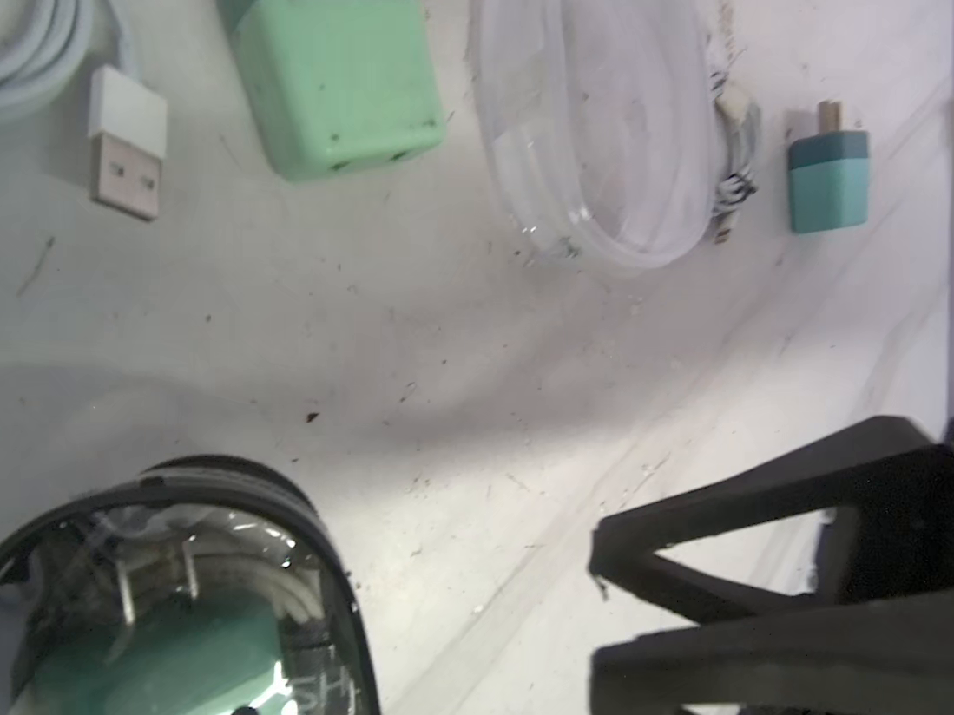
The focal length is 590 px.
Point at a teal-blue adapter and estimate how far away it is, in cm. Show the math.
Pixel: (827, 180)
Edge pixels: (825, 102), (831, 230)
Apparent span = √((831 - 825)² + (230 - 102)²) = 128 px
Actual span ≈ 6.5 cm
Distance = focal length · actual span / apparent span = 590 · 6.5 / 128 = 30.0 cm
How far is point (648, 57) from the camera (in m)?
0.185
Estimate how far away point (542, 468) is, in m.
0.215
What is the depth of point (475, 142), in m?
0.189
